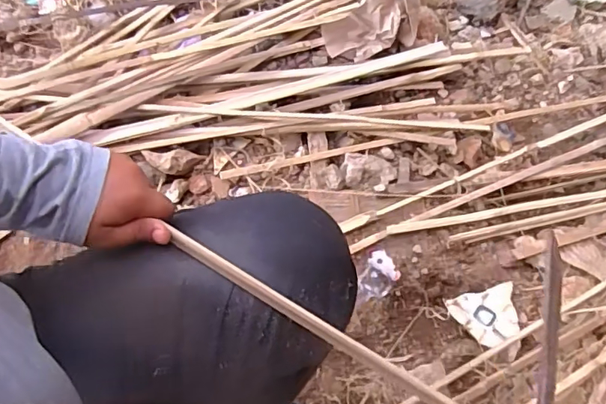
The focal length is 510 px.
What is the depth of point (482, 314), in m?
0.776
